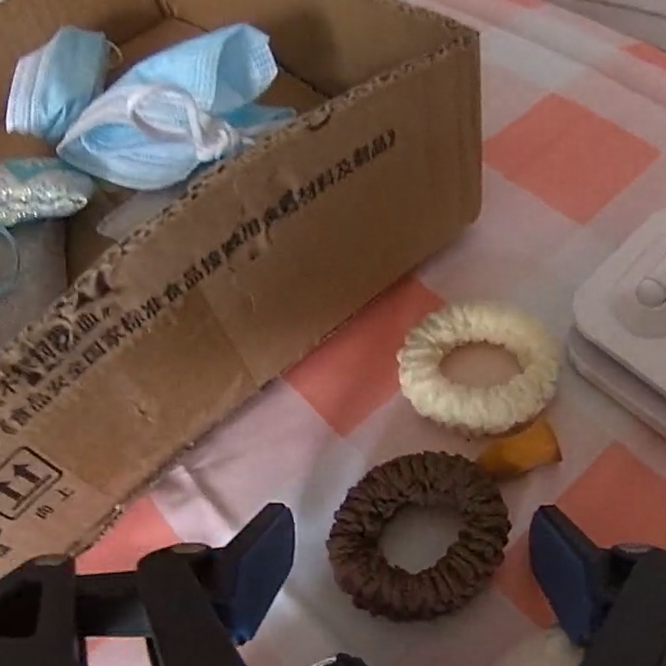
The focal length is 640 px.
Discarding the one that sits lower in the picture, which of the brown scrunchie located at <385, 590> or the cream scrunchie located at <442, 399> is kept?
the cream scrunchie
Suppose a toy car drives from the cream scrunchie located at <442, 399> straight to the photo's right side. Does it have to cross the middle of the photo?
no
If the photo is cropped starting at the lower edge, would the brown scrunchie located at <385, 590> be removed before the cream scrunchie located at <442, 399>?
yes
